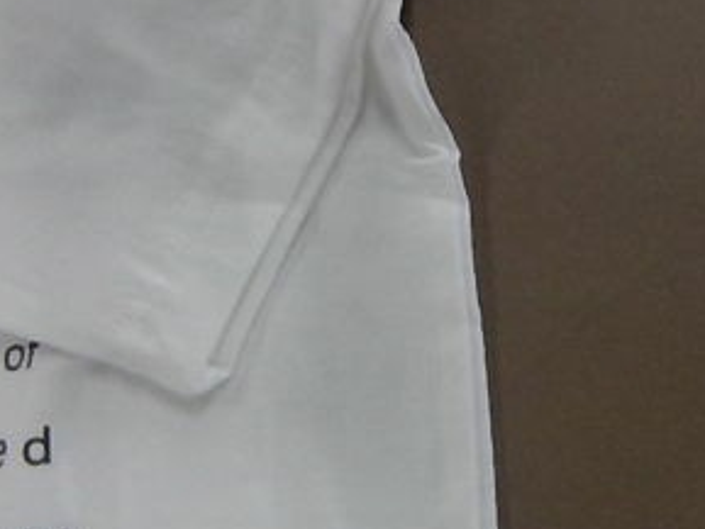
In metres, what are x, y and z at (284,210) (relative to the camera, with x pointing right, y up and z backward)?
(-0.016, 0.013, -0.273)

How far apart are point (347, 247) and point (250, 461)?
54 mm

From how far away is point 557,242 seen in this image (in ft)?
0.852

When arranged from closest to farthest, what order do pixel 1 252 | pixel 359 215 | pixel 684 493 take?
pixel 684 493 → pixel 359 215 → pixel 1 252

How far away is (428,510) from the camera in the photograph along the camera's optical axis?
0.854 ft

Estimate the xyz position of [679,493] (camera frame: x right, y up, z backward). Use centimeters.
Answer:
(7.3, -5.2, -24.9)

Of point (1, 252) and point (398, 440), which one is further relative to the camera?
point (1, 252)

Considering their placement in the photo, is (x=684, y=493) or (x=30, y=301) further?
(x=30, y=301)

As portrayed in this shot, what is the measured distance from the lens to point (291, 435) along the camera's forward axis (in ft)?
0.886

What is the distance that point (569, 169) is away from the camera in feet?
0.853

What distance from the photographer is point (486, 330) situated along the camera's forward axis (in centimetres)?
26.3

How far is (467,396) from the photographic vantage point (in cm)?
26.1

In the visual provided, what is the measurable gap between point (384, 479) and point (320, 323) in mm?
39

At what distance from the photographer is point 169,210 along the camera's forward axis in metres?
0.280

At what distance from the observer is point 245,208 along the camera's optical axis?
275 mm

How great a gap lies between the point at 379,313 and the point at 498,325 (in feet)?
0.092

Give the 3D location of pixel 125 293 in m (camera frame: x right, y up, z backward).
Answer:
(-0.053, -0.007, -0.281)

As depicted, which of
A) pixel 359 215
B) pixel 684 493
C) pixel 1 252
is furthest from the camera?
pixel 1 252

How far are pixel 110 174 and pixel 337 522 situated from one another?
0.100m

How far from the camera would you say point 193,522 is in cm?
27.5

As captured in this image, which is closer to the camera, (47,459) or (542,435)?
(542,435)

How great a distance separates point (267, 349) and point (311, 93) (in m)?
0.061

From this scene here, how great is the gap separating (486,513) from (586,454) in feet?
0.086
